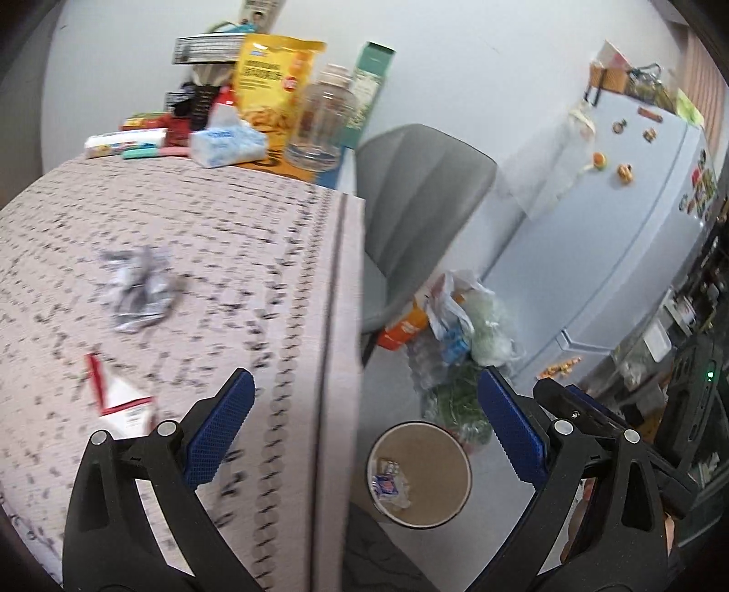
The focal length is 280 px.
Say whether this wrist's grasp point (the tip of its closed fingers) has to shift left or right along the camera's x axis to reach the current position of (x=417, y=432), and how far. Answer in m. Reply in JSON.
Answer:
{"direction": "right", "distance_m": 0.119}

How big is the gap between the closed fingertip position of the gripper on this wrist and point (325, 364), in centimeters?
10.1

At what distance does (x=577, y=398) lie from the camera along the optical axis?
0.420 feet

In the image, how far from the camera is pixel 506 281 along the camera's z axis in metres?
1.056

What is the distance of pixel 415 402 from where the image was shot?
3.580 feet

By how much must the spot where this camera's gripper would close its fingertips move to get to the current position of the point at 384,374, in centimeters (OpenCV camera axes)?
(8.7, 31.2, 101.5)

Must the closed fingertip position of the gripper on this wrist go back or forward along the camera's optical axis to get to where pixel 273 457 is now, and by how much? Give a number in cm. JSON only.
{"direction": "forward", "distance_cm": 2.2}

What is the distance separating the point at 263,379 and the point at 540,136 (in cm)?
113.3

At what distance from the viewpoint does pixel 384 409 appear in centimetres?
102.2

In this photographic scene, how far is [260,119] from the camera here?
1.732 ft

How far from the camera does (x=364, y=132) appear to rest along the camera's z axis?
0.836 metres

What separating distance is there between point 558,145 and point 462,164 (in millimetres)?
539

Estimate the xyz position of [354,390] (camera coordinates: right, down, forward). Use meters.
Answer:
(-0.008, 0.081, 0.220)

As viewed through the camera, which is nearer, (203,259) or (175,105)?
(203,259)

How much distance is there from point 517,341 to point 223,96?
1.179m

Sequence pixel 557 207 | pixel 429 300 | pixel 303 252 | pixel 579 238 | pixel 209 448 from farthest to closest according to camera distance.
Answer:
pixel 429 300
pixel 557 207
pixel 579 238
pixel 303 252
pixel 209 448

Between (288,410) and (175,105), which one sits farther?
(175,105)

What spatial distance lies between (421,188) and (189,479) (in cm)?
83.6

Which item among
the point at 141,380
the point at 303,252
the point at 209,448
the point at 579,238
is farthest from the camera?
the point at 579,238

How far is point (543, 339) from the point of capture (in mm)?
817

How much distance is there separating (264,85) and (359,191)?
1.549 ft

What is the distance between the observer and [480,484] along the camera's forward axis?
0.870 metres

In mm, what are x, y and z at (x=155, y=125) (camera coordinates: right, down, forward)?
(-443, -353, 388)

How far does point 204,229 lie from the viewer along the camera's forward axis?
29.1 centimetres

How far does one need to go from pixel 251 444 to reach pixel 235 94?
69.1 cm

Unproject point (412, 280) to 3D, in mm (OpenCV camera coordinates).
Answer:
(123, -30, 707)

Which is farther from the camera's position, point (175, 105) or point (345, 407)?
point (175, 105)
